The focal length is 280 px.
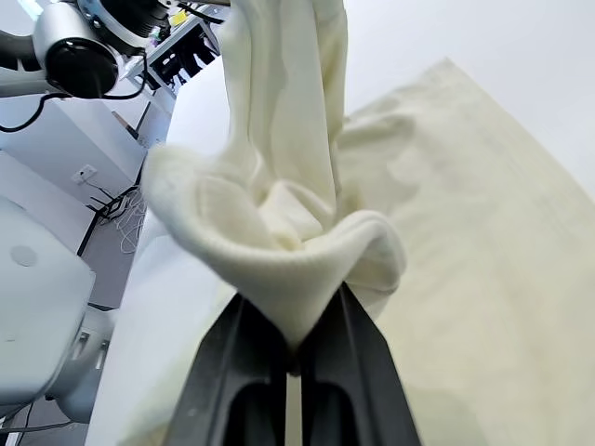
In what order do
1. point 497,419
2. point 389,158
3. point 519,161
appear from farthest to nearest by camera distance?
point 389,158 > point 519,161 > point 497,419

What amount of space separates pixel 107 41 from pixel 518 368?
41.1 centimetres

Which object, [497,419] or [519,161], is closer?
[497,419]

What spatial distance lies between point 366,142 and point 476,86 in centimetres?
9.2

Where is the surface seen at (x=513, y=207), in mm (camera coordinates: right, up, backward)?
(123, 17, -160)

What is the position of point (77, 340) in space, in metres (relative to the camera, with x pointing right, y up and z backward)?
(-0.200, -0.094, -0.257)

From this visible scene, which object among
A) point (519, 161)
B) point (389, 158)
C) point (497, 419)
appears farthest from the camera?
point (389, 158)

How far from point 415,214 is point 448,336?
81 millimetres

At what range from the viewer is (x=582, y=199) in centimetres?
14.4

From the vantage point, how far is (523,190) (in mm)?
162

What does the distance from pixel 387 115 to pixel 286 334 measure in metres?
0.25

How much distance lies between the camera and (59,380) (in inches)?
9.82

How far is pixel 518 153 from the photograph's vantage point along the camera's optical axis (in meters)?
0.18

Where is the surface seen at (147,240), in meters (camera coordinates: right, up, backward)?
(-0.196, -0.004, -0.371)

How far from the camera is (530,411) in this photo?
0.11m

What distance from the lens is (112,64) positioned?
0.903 feet

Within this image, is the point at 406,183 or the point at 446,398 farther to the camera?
the point at 406,183

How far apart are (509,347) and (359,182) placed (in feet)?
0.48

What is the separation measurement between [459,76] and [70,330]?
405mm

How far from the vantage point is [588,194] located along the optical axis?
14.3 cm

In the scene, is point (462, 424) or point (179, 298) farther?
point (179, 298)

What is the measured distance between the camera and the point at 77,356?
0.26m

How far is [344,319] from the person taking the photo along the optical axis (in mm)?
62
